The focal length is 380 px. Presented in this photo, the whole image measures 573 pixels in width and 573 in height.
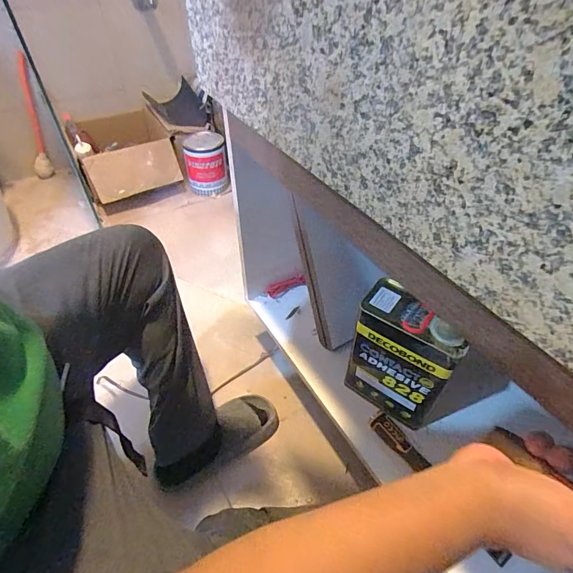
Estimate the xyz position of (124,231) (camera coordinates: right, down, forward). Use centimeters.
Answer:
(-27.9, -9.5, 65.4)

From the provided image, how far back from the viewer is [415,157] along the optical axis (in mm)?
277

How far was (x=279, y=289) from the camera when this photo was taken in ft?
3.064

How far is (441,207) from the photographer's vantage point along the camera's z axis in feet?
0.898

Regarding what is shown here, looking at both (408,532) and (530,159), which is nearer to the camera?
(530,159)

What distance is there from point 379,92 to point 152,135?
4.951ft

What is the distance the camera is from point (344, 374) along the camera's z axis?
785 mm

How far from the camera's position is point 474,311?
0.328 m

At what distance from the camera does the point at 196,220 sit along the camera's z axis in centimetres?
147.8

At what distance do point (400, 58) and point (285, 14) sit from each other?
145 millimetres

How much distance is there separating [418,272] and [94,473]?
37.6cm

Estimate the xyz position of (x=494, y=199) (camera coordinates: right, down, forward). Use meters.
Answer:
(0.129, -0.054, 0.236)

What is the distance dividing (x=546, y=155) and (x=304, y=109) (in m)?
0.236

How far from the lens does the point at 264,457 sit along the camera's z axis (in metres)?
0.832

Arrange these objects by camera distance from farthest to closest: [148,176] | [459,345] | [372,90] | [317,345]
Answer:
[148,176] > [317,345] > [459,345] > [372,90]

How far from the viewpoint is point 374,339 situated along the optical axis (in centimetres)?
60.8

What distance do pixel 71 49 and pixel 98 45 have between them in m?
0.119

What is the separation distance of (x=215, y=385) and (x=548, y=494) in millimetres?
790

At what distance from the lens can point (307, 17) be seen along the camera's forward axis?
320mm

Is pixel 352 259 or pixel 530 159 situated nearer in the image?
pixel 530 159

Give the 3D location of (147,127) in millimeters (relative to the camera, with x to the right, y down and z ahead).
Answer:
(-578, -661, 1574)

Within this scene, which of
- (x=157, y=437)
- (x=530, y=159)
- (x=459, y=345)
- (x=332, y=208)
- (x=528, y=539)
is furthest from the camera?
(x=157, y=437)
